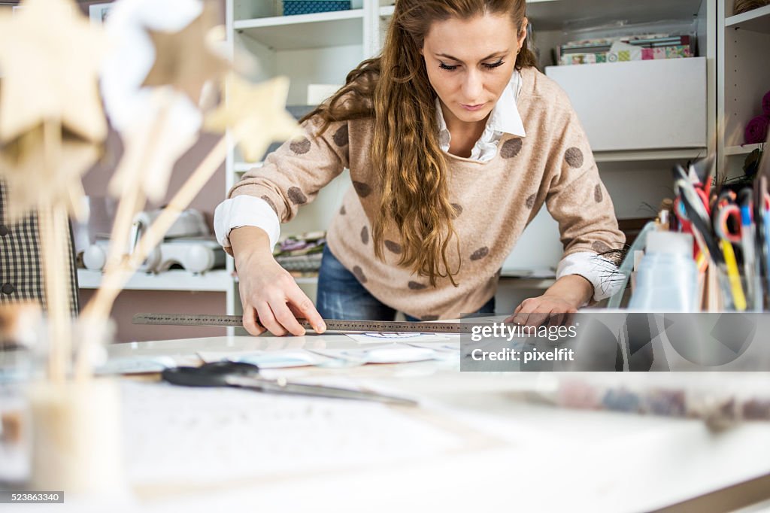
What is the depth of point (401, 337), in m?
0.854
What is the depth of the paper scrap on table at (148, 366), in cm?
62.5
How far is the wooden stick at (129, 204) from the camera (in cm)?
33.6
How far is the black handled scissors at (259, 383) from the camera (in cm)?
51.7
